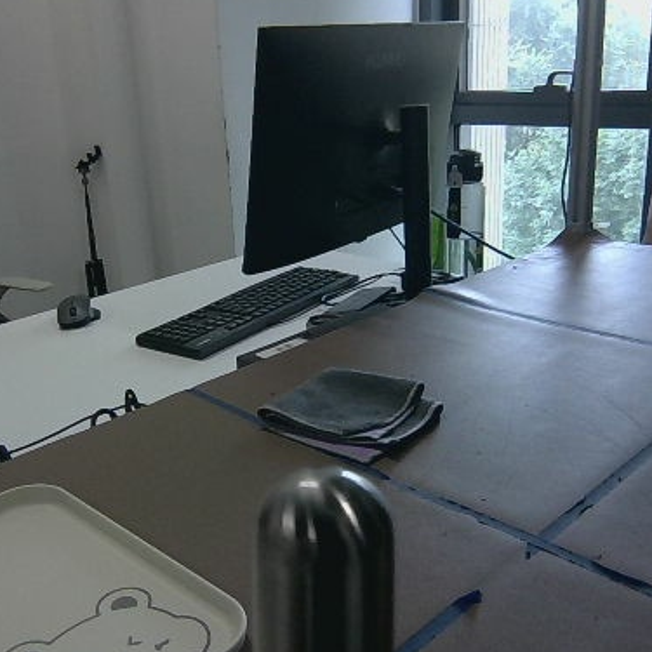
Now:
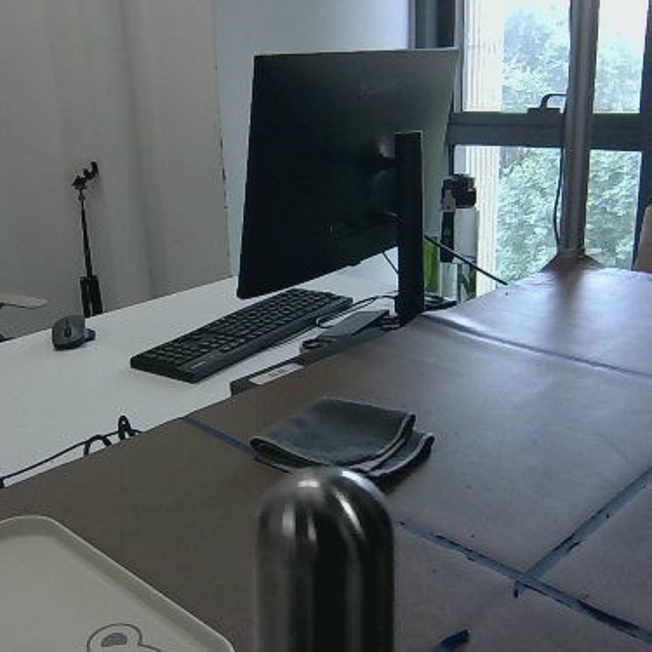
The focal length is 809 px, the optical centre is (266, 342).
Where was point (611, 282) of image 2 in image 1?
[619, 255]
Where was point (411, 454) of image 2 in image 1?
[420, 422]
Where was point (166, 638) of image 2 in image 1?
[175, 601]
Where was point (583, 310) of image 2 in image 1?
[592, 282]
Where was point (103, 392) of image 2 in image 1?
[109, 368]
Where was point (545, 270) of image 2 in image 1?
[552, 245]
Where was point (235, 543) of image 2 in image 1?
[244, 509]
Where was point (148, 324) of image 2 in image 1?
[153, 303]
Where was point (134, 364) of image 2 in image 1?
[140, 341]
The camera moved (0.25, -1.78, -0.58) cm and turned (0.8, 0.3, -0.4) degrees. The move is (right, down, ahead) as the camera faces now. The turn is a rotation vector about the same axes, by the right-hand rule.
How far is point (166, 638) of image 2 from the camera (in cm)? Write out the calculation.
Same point in image 1: (175, 601)
Lens distortion: small
Corrected for the turn = (175, 601) rotated by (-0.8, -0.3, 0.4) degrees = (168, 613)
Parallax in y = 613 − 638 = -25 px
Pixels from centre = 613 − 342 = 271 px
Depth = (focal length × move down − pixels from centre × move ahead) ÷ parallax = (809 × (-1.78) − 271 × (-0.58)) ÷ (-25) = (-1440.02 − (-157.18)) ÷ (-25) = -1282.84 ÷ (-25) = 51.3 cm
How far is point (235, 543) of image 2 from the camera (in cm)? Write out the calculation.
Same point in image 1: (244, 509)
Lens distortion: small
Corrected for the turn = (244, 509) rotated by (-0.8, -0.3, 0.4) degrees = (238, 521)
Parallax in y = 521 − 543 = -22 px
Pixels from centre = 521 − 342 = 179 px
Depth = (focal length × move down − pixels from centre × move ahead) ÷ parallax = (809 × (-1.78) − 179 × (-0.58)) ÷ (-22) = (-1440.02 − (-103.82)) ÷ (-22) = -1336.2 ÷ (-22) = 60.7 cm
